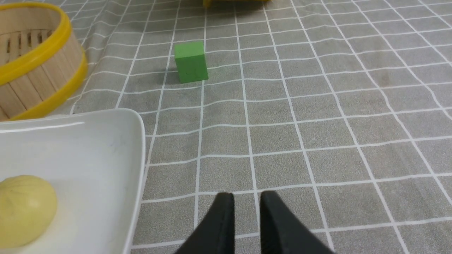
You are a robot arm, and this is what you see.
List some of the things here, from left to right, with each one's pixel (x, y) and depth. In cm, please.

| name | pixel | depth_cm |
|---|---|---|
| yellow object | [28, 203] | 22.6 |
| round wooden basket | [42, 62] | 35.1 |
| white plastic tray | [94, 162] | 29.5 |
| green cube | [190, 59] | 37.7 |

